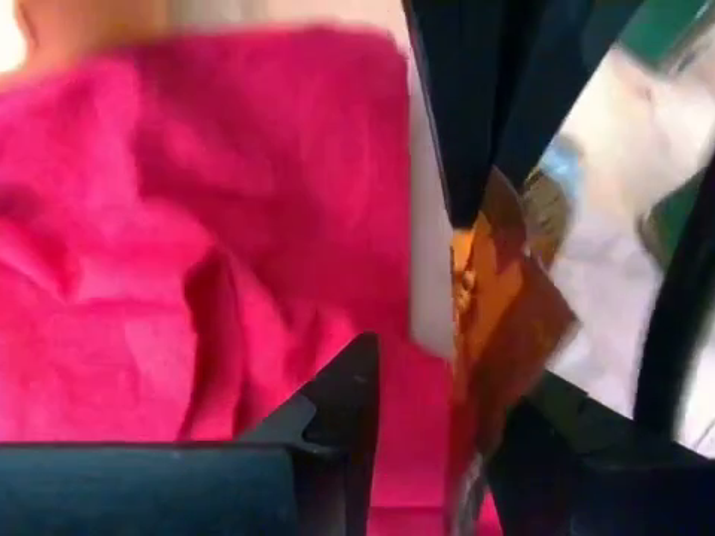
Question: So how far away from us is the surface at (248, 106) in this picture (cm)? Number only.
Answer: 14.8

Question: Tell me the distance between the camera and the surface at (63, 78). [cm] Number only.
Answer: 13.2

Question: What depth would a depth sensor at the camera report for the surface at (262, 64) (cm)? Number only.
Answer: 14.8

Question: Which is nearer in depth, the surface at (304, 112) or the surface at (590, 119)?
Answer: surface at (304, 112)

